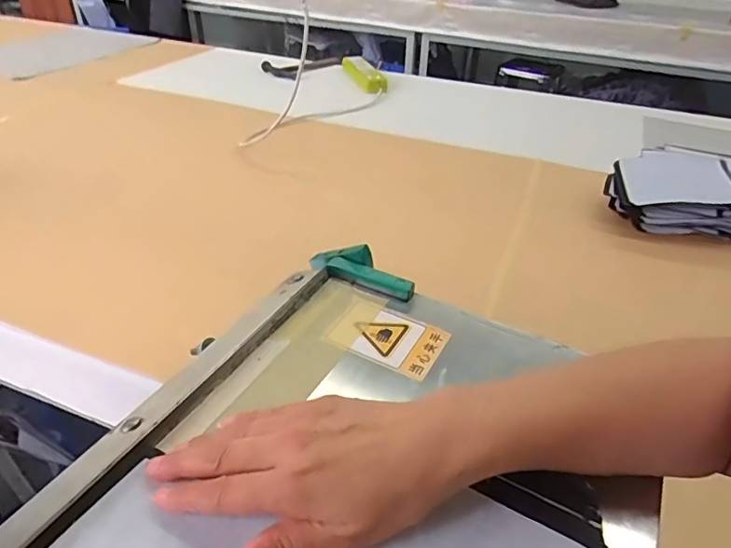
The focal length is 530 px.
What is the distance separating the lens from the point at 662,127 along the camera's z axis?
1321 millimetres

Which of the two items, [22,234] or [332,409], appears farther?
[22,234]

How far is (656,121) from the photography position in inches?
51.43

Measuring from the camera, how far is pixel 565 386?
306 mm

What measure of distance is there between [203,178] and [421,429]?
84.2cm

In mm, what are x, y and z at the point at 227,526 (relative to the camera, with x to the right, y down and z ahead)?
(-73, 135, 282)

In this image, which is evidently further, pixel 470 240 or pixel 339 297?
pixel 470 240

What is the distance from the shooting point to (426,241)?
0.86 metres

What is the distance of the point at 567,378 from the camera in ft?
1.02

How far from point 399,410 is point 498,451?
0.186 feet

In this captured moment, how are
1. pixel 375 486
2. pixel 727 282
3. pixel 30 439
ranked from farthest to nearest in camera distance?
pixel 30 439, pixel 727 282, pixel 375 486

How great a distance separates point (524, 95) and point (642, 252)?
79.5cm

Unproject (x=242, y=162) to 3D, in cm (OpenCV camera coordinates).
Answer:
(-23.4, -21.3, 101.1)

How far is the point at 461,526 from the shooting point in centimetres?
28.9

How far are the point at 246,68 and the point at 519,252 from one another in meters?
1.08

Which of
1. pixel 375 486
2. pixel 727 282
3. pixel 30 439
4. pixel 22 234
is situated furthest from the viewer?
pixel 22 234

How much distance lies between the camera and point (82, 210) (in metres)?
0.99

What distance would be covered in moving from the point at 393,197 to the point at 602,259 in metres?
0.35

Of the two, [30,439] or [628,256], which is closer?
[628,256]

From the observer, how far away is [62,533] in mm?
275

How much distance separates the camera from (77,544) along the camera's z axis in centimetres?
27.4

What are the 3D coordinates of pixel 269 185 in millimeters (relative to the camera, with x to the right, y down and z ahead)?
(-177, -163, 978)

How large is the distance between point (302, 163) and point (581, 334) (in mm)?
559
